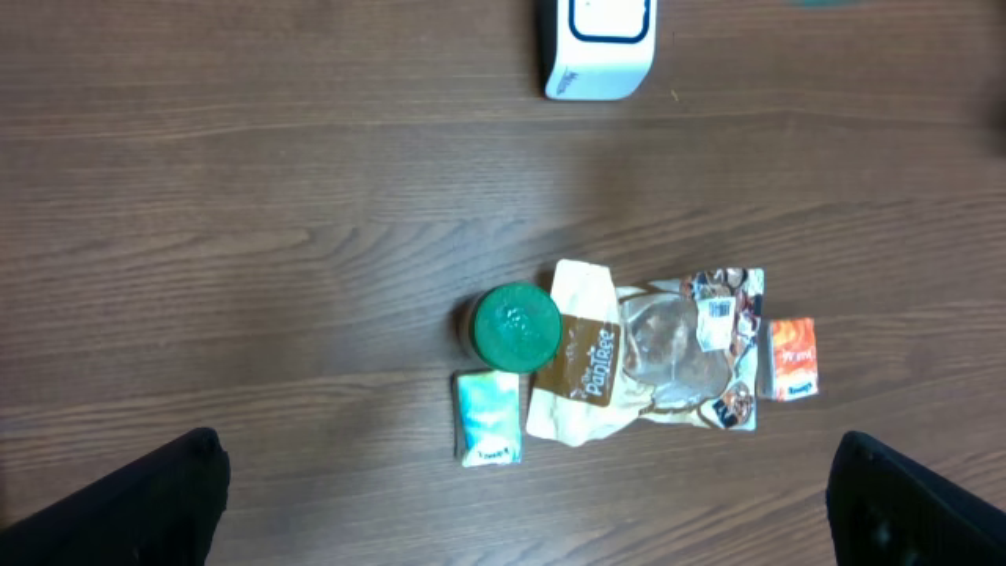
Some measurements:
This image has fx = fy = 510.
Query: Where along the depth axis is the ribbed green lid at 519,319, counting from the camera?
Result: About 369 millimeters.
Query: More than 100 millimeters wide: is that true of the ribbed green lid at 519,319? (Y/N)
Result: N.
